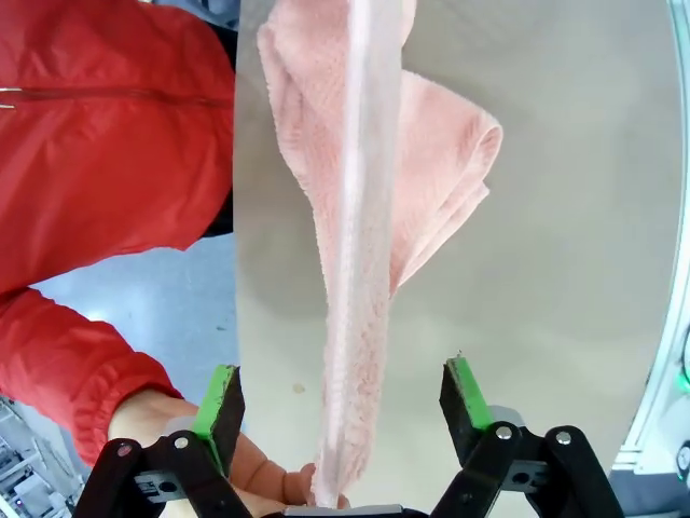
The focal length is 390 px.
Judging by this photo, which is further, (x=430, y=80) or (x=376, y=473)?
(x=376, y=473)

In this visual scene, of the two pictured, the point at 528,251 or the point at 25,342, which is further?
the point at 528,251

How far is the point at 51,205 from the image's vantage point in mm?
318

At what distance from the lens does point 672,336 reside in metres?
0.49

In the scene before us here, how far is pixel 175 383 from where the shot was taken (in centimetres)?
190.6

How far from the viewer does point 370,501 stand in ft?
1.88

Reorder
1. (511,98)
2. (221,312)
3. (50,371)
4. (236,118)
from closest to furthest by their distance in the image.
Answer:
(50,371) → (511,98) → (236,118) → (221,312)

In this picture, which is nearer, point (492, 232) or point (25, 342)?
point (25, 342)

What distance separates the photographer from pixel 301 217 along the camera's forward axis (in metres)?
0.51

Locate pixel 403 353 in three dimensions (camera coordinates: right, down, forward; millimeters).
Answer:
(78, 116, 500)

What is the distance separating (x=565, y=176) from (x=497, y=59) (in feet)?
0.52

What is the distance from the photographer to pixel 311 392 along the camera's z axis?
56.1cm

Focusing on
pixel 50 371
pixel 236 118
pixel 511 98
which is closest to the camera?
pixel 50 371

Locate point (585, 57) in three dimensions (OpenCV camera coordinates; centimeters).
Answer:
(28.5, -24.4, 35.2)

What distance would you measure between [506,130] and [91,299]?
2397 millimetres

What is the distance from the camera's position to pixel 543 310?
1.412ft

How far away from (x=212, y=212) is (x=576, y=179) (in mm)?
504

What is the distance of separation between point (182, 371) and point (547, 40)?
2.02 meters

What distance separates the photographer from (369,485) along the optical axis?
0.56 metres

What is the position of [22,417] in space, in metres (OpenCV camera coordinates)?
(-3.422, 1.613, 2.894)

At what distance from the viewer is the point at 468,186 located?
420 mm

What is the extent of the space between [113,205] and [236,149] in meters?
0.19

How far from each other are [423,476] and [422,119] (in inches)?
19.69
